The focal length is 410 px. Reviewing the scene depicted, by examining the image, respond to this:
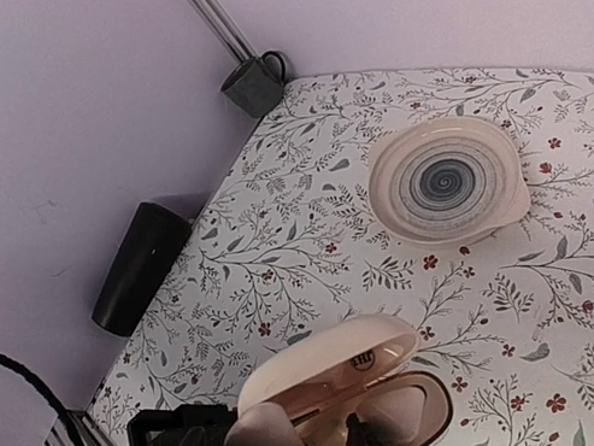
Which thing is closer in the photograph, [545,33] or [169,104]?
[545,33]

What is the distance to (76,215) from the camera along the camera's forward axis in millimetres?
576

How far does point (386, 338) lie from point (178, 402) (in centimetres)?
46.2

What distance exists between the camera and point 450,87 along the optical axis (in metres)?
0.55

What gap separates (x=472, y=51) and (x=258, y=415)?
0.59m

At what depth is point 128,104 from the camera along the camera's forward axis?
24.22 inches

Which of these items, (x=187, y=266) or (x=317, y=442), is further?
(x=187, y=266)

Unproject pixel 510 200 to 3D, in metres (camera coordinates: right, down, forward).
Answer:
(0.225, -0.024, 0.395)

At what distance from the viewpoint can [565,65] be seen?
46.0cm

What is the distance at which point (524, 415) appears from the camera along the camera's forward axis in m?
0.29

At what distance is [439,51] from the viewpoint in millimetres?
563

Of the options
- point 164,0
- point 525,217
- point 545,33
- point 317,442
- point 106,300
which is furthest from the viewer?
point 164,0

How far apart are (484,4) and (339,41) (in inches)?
10.34

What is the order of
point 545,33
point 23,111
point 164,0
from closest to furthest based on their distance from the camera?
point 545,33 → point 23,111 → point 164,0

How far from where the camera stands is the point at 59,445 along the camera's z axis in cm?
53.4

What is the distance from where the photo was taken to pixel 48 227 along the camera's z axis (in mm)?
543

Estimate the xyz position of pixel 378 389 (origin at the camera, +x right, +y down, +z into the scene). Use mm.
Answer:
(22, 44, 102)

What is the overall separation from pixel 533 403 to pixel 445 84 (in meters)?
0.45

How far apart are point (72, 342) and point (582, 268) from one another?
71.3cm

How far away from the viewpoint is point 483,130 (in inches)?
18.20

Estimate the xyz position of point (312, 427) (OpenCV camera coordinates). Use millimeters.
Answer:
(5, 55, 101)

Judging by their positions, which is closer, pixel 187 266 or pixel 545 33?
pixel 545 33

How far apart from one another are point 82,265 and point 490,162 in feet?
1.98
